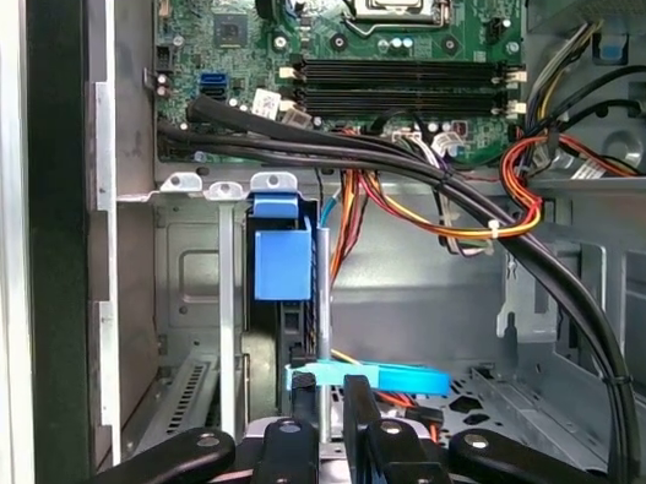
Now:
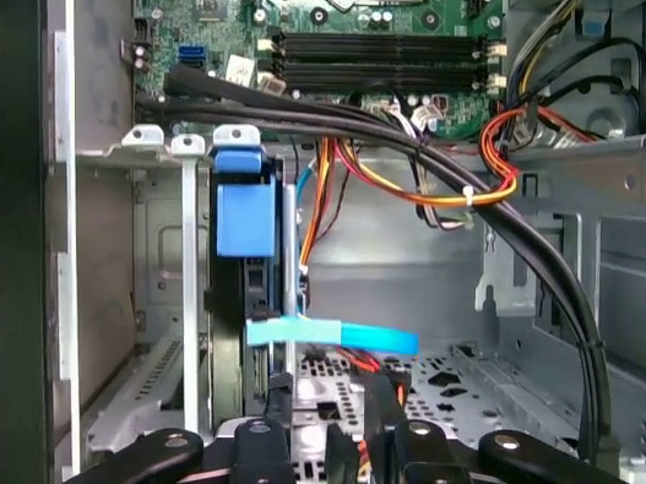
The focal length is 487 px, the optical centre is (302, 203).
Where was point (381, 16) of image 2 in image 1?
[401, 42]
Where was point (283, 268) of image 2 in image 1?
[318, 309]
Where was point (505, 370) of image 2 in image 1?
[525, 394]
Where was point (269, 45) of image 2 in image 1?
[291, 73]
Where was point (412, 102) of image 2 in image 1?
[432, 128]
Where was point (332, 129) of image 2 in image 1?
[357, 161]
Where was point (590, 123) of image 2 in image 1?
[607, 146]
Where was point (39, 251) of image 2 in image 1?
[82, 300]
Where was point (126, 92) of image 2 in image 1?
[148, 119]
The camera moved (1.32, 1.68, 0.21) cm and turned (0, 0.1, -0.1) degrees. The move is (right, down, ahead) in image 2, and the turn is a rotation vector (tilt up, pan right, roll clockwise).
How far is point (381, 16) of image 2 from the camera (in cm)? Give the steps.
In image 1: (401, 42)
Lens distortion: small
Without the rotation = (401, 42) rotated by (0, -0.1, 0.1) degrees = (400, 42)
Disparity in y = 42 - 16 = 26 px
Pixels from centre = 42 - 203 = -161 px
Depth = (focal length * move down - pixels from centre * move ahead) / disparity = (487 * 1.68 - (-161) * 0.21) / 26 = (818.16 - (-33.81)) / 26 = 851.97 / 26 = 32.8 cm
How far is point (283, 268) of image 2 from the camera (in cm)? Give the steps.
In image 1: (318, 309)
Lens distortion: small
Without the rotation = (318, 309) rotated by (0, -0.1, 0.1) degrees = (317, 309)
Disparity in y = 309 - 268 = 41 px
Pixels from centre = 309 - 203 = 106 px
Depth = (focal length * move down - pixels from centre * move ahead) / disparity = (487 * 1.68 - 106 * 0.21) / 41 = (818.16 - 22.26) / 41 = 795.9 / 41 = 19.4 cm
